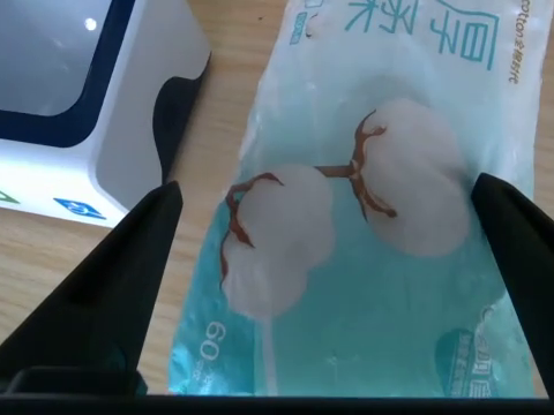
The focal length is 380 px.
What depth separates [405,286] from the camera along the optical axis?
0.350ft

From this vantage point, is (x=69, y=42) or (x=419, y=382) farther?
(x=69, y=42)

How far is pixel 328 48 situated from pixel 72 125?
9.2cm

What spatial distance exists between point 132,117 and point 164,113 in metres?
0.023

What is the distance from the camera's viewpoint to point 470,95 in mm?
121

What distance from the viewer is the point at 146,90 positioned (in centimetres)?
15.0

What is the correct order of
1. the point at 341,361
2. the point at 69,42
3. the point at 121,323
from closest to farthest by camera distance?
the point at 121,323
the point at 341,361
the point at 69,42

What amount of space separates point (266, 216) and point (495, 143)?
0.078 m

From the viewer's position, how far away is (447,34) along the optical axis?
12.7cm

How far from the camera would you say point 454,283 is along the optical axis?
4.12 inches

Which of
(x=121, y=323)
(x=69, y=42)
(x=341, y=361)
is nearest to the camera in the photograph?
(x=121, y=323)

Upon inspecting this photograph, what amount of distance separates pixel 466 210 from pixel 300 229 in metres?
0.051

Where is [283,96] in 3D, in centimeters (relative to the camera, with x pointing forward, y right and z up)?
(13.3, 0.2, 3.9)

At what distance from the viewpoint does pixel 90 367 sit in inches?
2.63

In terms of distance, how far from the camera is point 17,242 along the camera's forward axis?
0.637 feet

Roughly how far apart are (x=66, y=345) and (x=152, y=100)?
0.113 metres

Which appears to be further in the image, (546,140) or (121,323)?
(546,140)

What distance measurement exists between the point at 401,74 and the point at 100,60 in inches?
4.08

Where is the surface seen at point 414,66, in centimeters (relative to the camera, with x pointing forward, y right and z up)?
(12.3, 4.6, 4.7)

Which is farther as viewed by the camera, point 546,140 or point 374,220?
point 546,140

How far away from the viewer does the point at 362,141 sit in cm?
11.8

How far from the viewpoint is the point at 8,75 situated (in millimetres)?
147

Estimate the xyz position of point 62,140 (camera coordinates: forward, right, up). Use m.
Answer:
(0.132, -0.073, 0.023)
